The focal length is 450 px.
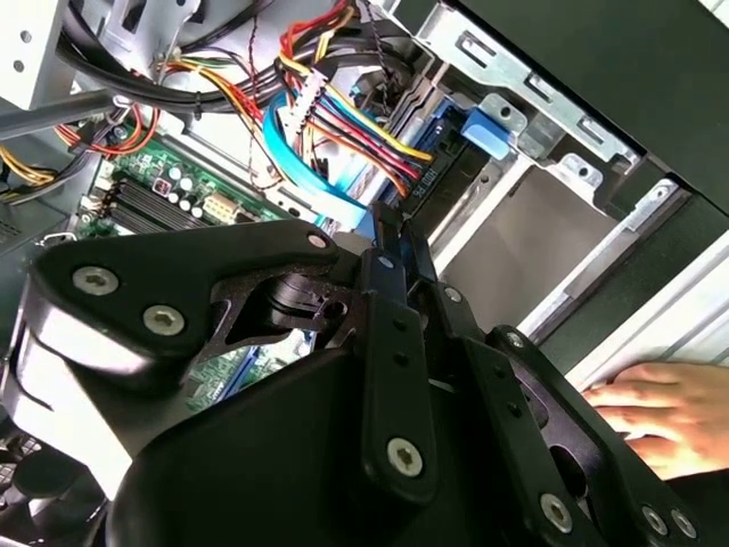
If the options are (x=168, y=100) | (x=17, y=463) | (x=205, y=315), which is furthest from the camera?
(x=17, y=463)

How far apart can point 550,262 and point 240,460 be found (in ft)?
0.63

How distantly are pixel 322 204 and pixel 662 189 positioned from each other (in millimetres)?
115

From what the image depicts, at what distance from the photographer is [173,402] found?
2.83 inches

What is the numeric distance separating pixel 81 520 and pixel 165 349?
0.34 m

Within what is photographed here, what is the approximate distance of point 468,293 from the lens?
28.9cm

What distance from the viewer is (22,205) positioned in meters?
0.32

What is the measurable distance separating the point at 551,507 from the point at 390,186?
0.425 ft

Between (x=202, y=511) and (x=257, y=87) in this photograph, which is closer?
(x=202, y=511)

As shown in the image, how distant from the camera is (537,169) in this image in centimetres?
28.6

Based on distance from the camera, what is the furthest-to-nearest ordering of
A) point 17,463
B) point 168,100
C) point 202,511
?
point 17,463, point 168,100, point 202,511

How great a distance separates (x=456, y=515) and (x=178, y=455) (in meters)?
0.04

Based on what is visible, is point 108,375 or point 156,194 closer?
point 108,375

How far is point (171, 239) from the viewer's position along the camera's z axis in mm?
87

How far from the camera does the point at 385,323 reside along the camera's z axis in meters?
0.09

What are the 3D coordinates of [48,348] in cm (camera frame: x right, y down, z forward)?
(-4.8, 1.2, 6.7)

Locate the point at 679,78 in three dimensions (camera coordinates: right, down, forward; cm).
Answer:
(9.2, -5.6, 13.0)

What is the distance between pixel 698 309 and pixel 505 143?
1.046ft

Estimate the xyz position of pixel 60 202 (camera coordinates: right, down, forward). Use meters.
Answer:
(-0.226, -0.051, 0.334)

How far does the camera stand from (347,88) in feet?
0.97

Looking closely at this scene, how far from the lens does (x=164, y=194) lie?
30.9 cm

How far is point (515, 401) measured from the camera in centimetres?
8.8
